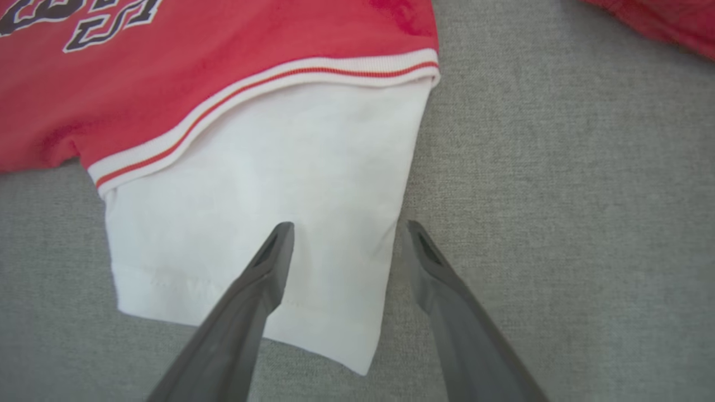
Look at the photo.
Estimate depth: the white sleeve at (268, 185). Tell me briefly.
Looks like 0.112 meters.
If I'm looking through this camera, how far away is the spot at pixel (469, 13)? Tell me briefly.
Estimated at 0.126 meters.
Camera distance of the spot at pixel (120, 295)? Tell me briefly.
It's about 0.116 meters away.
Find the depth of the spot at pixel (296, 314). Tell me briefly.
It's about 0.112 meters away.
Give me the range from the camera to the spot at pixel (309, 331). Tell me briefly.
Roughly 0.112 meters.
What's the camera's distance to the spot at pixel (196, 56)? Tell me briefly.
0.123 meters from the camera.
